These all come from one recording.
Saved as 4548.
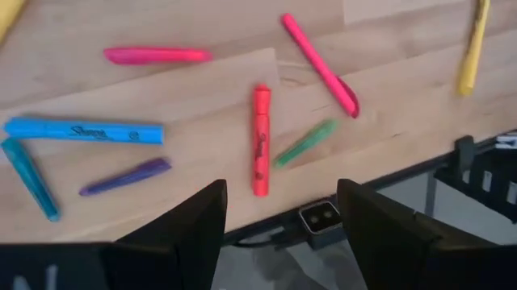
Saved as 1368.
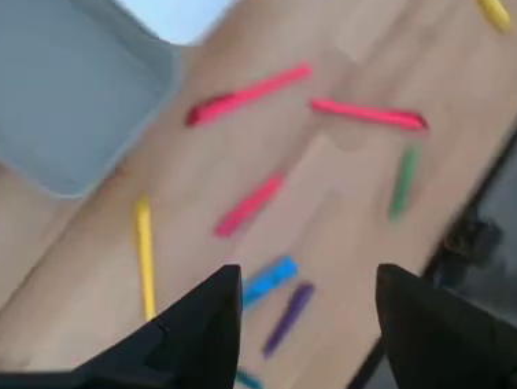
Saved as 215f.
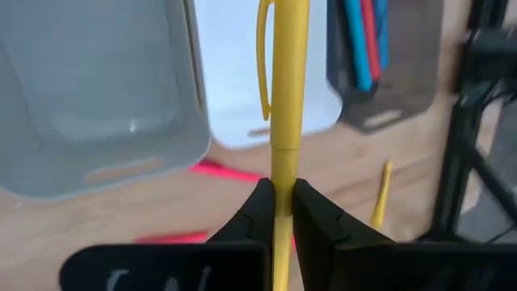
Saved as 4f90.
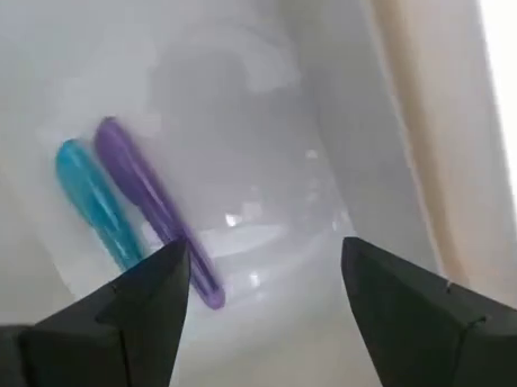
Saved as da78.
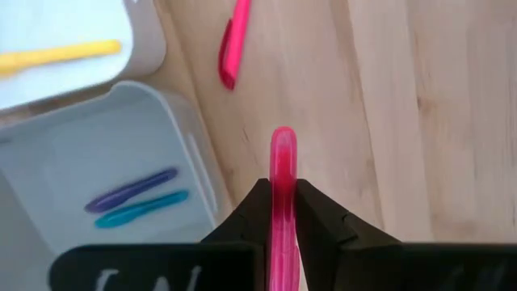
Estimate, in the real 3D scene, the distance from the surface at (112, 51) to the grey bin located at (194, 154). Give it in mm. They're about 117 millimetres apart.
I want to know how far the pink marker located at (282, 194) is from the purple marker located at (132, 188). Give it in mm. Just about 184 millimetres.
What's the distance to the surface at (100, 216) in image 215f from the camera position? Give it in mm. The surface at (100, 216) in image 215f sits about 269 millimetres away.
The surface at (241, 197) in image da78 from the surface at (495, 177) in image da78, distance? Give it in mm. Roughly 246 millimetres in a straight line.
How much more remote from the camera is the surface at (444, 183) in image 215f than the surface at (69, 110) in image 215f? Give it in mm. 319 millimetres farther.
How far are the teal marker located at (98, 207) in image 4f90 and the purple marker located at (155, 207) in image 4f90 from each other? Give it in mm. My estimate is 22 millimetres.
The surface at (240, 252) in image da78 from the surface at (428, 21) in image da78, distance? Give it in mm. I'd say 255 millimetres.
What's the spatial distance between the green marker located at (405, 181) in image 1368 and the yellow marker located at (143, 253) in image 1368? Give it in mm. It's about 286 millimetres.
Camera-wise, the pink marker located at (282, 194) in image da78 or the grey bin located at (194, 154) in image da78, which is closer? The nearer one is the pink marker.
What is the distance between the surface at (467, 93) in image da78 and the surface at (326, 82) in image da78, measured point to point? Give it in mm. roughly 128 millimetres
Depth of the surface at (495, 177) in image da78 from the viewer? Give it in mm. 250 millimetres from the camera.
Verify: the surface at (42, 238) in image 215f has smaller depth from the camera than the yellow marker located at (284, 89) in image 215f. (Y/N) N
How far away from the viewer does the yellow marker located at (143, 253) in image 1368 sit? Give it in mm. 406 millimetres.
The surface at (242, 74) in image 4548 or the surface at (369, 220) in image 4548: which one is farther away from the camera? I think the surface at (242, 74) in image 4548.
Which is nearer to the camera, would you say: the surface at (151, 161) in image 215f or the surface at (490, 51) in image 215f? Closer: the surface at (151, 161) in image 215f
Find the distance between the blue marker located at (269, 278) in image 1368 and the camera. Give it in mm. 432 millimetres from the camera.
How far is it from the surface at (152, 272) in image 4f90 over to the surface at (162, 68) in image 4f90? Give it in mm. It comes to 87 millimetres.
